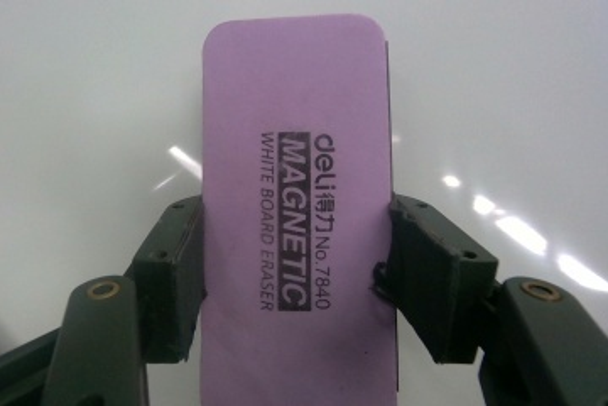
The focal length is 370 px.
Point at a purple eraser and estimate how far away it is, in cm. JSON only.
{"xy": [299, 323], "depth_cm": 9.7}
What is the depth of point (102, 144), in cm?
18.2
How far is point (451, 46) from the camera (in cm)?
19.1
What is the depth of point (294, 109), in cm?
9.8
